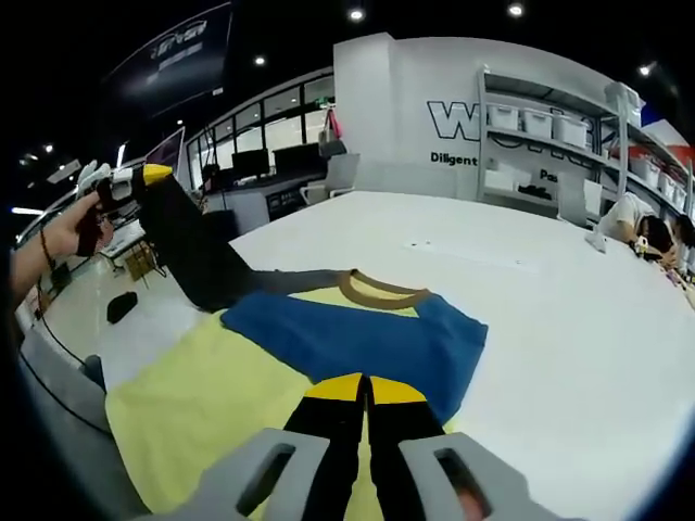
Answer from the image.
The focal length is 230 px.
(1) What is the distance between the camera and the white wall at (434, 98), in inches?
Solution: Somewhere near 75.3in.
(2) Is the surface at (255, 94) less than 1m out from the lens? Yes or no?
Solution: no
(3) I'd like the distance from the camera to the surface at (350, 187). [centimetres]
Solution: Estimated at 208.1cm.
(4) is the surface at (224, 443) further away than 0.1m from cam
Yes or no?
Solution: yes
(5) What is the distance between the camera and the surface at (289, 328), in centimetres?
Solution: About 25.5cm.
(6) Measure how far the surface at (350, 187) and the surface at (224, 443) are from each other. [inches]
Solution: About 85.4in.
